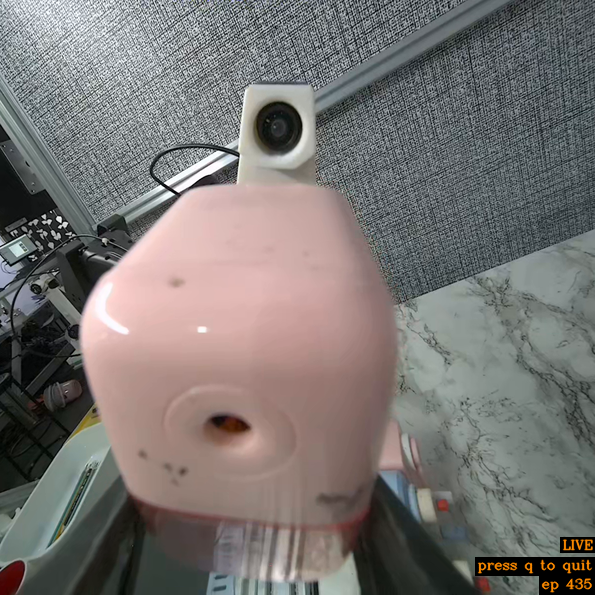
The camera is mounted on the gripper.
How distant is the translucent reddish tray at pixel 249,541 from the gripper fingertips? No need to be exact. 1 in
